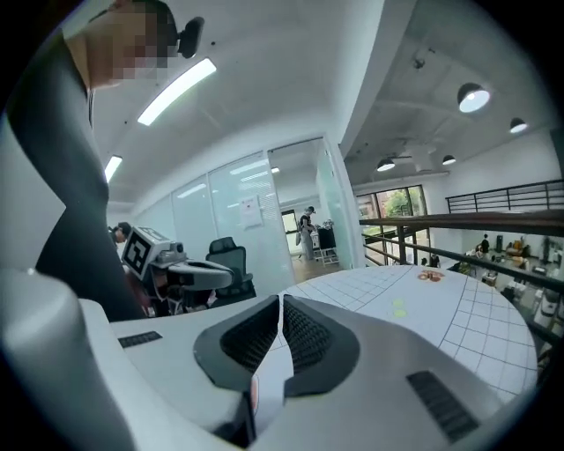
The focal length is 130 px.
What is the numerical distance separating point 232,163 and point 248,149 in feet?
1.148

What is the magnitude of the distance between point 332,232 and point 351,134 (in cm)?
197.8

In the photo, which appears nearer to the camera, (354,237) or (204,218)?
(354,237)

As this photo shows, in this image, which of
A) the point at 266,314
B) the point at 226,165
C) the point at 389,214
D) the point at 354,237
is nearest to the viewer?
the point at 266,314

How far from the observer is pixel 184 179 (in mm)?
2156

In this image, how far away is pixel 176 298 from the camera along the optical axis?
0.585 feet

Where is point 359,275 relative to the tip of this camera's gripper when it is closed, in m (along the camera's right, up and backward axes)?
(0.451, -0.212, -0.586)

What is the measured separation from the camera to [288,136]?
1.808 m

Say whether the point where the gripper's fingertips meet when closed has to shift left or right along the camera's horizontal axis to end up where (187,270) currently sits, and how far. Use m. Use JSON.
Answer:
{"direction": "left", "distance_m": 0.139}

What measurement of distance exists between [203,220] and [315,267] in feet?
8.783

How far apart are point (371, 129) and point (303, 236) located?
12.384ft

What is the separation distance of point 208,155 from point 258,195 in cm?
131.1

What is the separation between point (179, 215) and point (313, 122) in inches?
115.00

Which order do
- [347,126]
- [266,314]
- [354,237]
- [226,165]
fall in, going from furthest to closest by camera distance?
[226,165] > [354,237] > [347,126] > [266,314]

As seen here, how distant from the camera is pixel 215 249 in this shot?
151.8 cm

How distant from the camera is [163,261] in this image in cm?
16.7

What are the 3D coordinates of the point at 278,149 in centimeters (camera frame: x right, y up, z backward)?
(-6.7, 127.3, -189.8)

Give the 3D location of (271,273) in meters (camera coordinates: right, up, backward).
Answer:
(-0.172, -0.664, -1.962)

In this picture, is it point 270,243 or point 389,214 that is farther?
point 389,214

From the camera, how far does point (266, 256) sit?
196.7cm

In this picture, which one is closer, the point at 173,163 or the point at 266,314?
the point at 266,314

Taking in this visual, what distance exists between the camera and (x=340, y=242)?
2325mm

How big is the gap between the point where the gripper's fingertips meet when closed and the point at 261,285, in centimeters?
208.8

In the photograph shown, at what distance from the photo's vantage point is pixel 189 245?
2197mm

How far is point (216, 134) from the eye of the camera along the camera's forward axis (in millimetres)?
1992

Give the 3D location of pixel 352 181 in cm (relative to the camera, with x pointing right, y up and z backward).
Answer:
(237.9, 167.5, -406.9)

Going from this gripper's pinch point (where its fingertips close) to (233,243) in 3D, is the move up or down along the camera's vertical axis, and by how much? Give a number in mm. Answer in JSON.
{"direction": "down", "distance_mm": 112}
